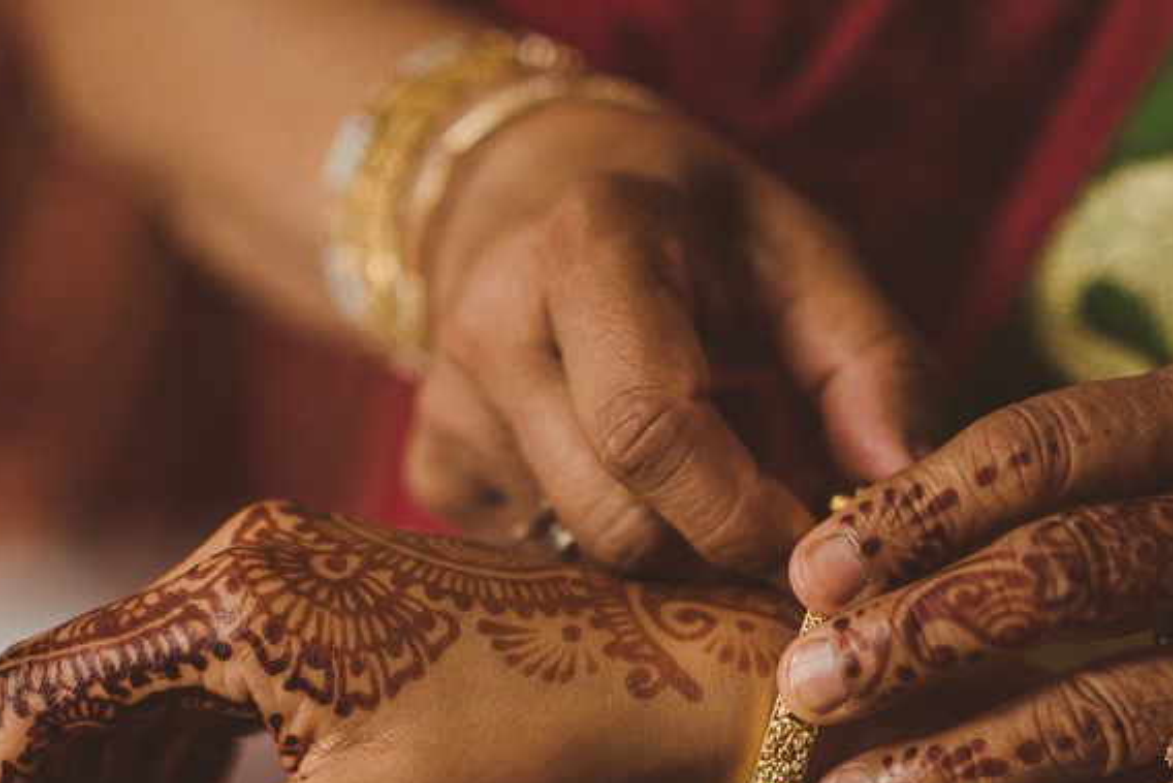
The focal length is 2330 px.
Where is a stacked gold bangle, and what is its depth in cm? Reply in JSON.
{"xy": [424, 164], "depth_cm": 46.2}
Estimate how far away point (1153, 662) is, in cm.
32.2
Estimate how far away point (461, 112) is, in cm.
46.1
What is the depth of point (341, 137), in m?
0.489
